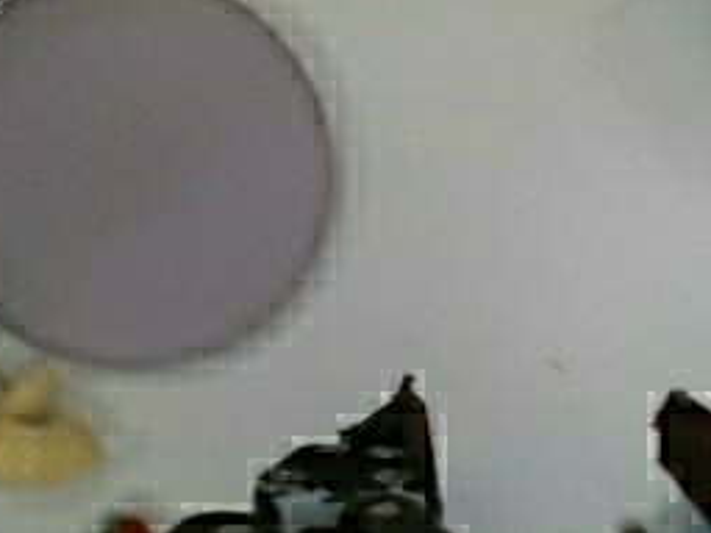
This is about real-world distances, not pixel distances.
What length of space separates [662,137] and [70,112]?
35.4cm

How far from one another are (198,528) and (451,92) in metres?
0.456

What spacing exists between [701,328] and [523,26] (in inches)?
8.48

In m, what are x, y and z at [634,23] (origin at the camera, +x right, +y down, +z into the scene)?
(0.173, -0.150, 0.527)

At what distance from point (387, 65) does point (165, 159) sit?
14.8cm

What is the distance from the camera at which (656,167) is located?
522 mm

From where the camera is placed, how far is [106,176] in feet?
1.671

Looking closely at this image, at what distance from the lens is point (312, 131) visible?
518mm

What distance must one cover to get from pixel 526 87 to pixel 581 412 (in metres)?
0.203

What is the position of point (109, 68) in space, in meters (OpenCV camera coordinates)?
(-0.142, -0.115, 0.504)

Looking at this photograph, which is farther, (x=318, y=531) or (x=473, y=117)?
(x=473, y=117)

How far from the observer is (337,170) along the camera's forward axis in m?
0.530

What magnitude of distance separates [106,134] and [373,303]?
0.187 metres

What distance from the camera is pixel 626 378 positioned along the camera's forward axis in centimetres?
51.8

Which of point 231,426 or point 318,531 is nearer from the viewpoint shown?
point 318,531

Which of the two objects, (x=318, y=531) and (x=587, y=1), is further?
(x=587, y=1)

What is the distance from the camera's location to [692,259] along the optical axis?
0.518 meters

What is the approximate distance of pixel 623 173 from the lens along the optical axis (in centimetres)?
52.3

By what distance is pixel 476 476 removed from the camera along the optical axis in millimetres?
521

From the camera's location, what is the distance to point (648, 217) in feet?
1.710

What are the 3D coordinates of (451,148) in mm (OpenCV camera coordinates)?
(60, -73, 531)
